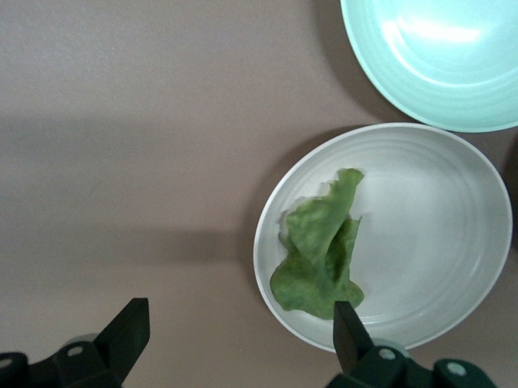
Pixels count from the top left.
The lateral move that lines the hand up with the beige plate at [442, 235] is 16.0 centimetres to the right.
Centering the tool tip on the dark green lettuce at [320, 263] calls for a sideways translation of 5.2 centimetres to the right.
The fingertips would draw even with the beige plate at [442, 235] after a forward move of 9.6 centimetres.
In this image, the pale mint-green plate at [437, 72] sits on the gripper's right.
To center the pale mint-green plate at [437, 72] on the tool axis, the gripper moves 13.3 centimetres to the right and 14.5 centimetres up.
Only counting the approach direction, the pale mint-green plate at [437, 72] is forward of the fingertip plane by 6.6 centimetres.
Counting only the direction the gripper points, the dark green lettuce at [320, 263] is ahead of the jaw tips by 5.8 centimetres.
